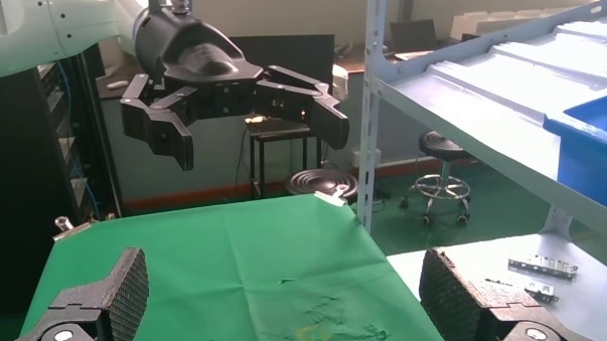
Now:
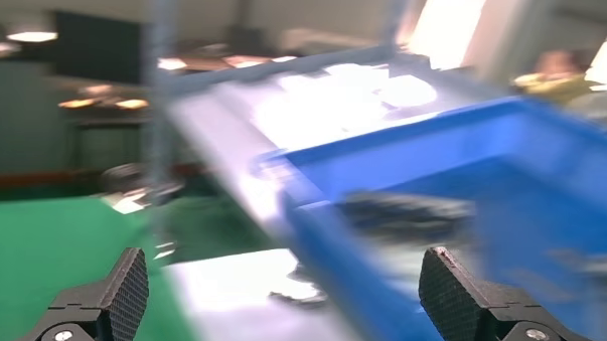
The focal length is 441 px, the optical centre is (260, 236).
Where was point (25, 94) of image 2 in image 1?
hidden
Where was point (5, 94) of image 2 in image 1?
hidden
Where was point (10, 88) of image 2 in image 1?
hidden
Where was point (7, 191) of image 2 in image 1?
[201, 204]
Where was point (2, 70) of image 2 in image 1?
hidden
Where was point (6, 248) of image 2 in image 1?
[240, 240]
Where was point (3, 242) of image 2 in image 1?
[236, 235]
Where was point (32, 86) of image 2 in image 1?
hidden
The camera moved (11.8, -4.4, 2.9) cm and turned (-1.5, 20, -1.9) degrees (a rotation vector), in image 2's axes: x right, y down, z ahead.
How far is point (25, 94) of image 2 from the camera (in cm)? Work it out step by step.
In image 1: hidden, so can't triangulate
Depth by eye: about 206.1 cm
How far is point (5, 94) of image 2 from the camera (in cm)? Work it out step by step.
In image 1: hidden, so can't triangulate
Depth by eye: about 202.5 cm
